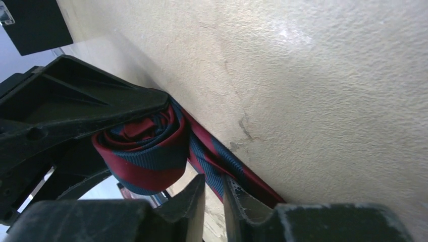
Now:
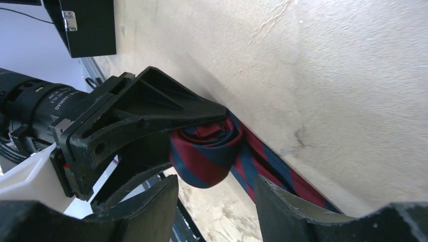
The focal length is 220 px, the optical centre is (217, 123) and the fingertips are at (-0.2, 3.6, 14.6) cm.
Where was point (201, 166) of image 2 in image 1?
[134, 175]
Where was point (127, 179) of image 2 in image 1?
[57, 195]
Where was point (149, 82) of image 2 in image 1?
[58, 76]
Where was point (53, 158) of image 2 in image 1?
out of view
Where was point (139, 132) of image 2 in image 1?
[37, 145]
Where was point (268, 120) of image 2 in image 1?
[209, 106]
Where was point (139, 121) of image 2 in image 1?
[28, 132]
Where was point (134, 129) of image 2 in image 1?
[25, 142]
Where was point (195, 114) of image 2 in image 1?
[121, 109]
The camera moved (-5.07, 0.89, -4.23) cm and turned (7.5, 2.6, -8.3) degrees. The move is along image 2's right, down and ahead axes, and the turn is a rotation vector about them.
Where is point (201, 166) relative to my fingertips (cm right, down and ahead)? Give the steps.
Same point in image 1: (134, 175)
Lens distortion: small
With the camera's turn undone = (134, 175) rotated by (-7.5, -2.6, 8.3) degrees = (110, 194)
Parallax in x = 110 - 201 = -91 px
Pixels from centre = 110 - 217 = -107 px
Depth = (focal length * move right - pixels from centre * move ahead) / parallax = (220 * (-5.07) - (-107) * (-4.23)) / (-91) = (-1115.4 - 452.61) / (-91) = -1568.01 / (-91) = 17.2 cm
Right of the camera = (x - centre x) * depth / focal length = (201 - 217) * 17.2 / 220 = -1.3 cm
Down from the camera = (y - centre y) * depth / focal length = (166 - 123) * 17.2 / 220 = 3.4 cm
Offset = (right, down, depth) - fingertips = (-1.3, 3.4, 17.2) - (-0.2, 3.6, 14.6) = (-1.1, -0.2, 2.6) cm
Between the fingers? no
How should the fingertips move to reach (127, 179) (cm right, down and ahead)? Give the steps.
Same point in image 1: (57, 195)
Lens distortion: small
With the camera's turn undone = (57, 195) rotated by (-7.5, -2.6, 8.3) degrees = (21, 204)
Parallax in x = 21 - 127 = -106 px
Pixels from centre = 21 - 217 = -196 px
Depth = (focal length * move right - pixels from centre * move ahead) / parallax = (220 * (-5.07) - (-196) * (-4.23)) / (-106) = (-1115.4 - 829.08) / (-106) = -1944.48 / (-106) = 18.3 cm
Right of the camera = (x - centre x) * depth / focal length = (127 - 217) * 18.3 / 220 = -7.5 cm
Down from the camera = (y - centre y) * depth / focal length = (179 - 123) * 18.3 / 220 = 4.7 cm
Offset = (right, down, depth) - fingertips = (-7.5, 4.7, 18.3) - (-0.2, 3.6, 14.6) = (-7.3, 1.1, 3.7) cm
Between the fingers? no
